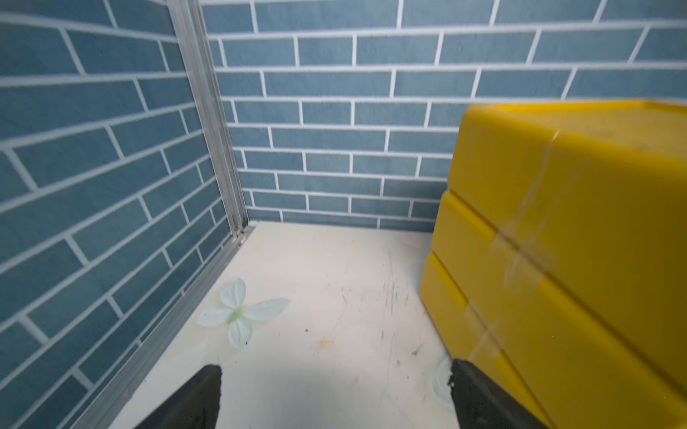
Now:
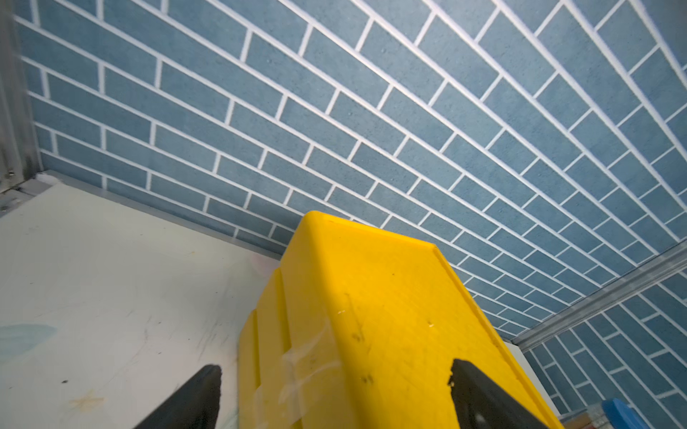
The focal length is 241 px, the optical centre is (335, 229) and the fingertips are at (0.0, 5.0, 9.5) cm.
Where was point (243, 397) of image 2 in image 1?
[449, 330]
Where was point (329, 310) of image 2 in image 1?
[543, 140]
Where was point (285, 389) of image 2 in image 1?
[509, 267]
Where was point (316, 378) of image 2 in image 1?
[555, 214]
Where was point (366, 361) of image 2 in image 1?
[627, 141]
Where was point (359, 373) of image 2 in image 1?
[627, 149]
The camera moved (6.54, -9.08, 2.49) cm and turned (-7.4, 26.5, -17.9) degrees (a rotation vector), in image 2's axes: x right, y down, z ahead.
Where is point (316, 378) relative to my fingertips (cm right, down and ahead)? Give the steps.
Match in image 1: (555, 214)
Lens distortion: small
Corrected for the turn = (555, 214) rotated by (7.4, -26.5, 17.9) degrees = (405, 228)
Disparity in y = 228 - 378 = -150 px
Pixels from centre = 228 - 229 = -1 px
Depth = (focal length · move down - pixels from centre · move ahead) / disparity = (241 · (-9.08) - (-1) · 2.49) / (-150) = (-2188.28 - (-2.49)) / (-150) = -2185.79 / (-150) = 14.6 cm
Right of the camera ≈ -1.2 cm
Down from the camera ≈ 8.4 cm
Offset = (right, down, depth) - fingertips = (-1.2, 8.4, 14.6) - (0.0, 5.0, 9.5) = (-1.2, 3.4, 5.1) cm
Between the fingers? no
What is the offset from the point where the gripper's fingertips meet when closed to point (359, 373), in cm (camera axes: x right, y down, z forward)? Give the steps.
Match in image 1: (627, 149)
Lens distortion: small
Corrected for the turn = (627, 149) rotated by (7.4, -26.5, 17.9) degrees = (456, 198)
Disparity in y = 198 - 373 = -175 px
Pixels from centre = 198 - 229 = -31 px
Depth = (focal length · move down - pixels from centre · move ahead) / disparity = (241 · (-9.08) - (-31) · 2.49) / (-175) = (-2188.28 - (-77.19)) / (-175) = -2111.09 / (-175) = 12.1 cm
Right of the camera ≈ 1.2 cm
Down from the camera ≈ 6.8 cm
Offset = (right, down, depth) - fingertips = (1.2, 6.8, 12.1) - (0.0, 5.0, 9.5) = (1.2, 1.8, 2.6) cm
Between the fingers? no
